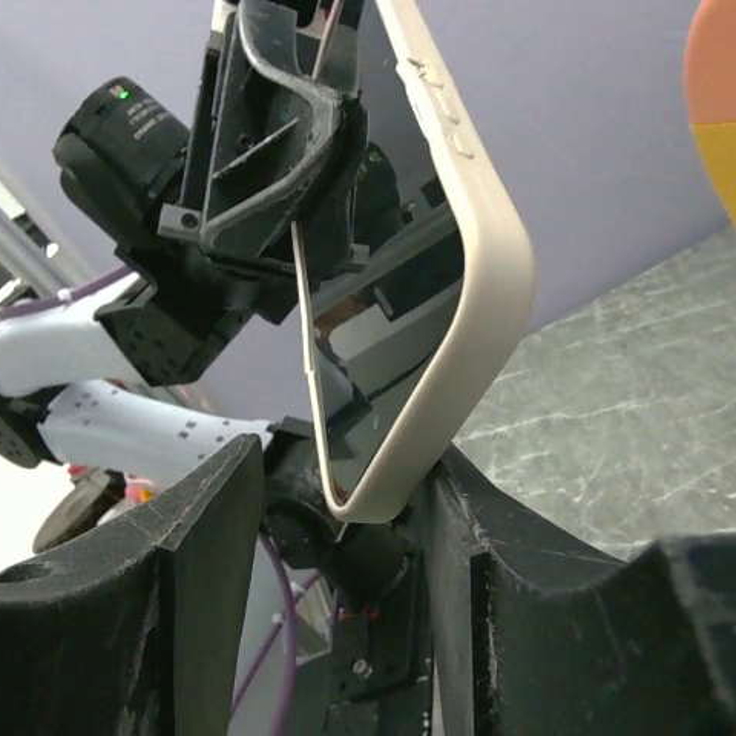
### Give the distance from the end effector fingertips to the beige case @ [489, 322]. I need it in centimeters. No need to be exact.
6 centimetres

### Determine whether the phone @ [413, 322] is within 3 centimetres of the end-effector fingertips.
no

